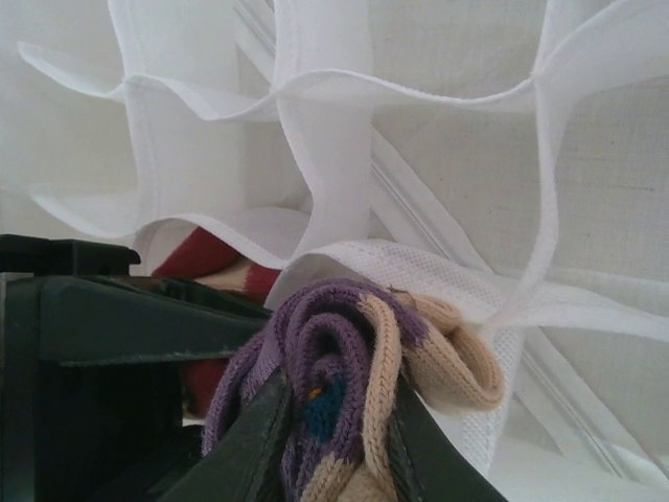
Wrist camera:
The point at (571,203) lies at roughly 15.9 centimetres from the camera.
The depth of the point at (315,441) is 7.2 centimetres.
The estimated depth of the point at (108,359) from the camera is 10.1 centimetres.
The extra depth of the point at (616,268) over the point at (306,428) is 8.0 centimetres.
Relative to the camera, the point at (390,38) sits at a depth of 18.3 centimetres.
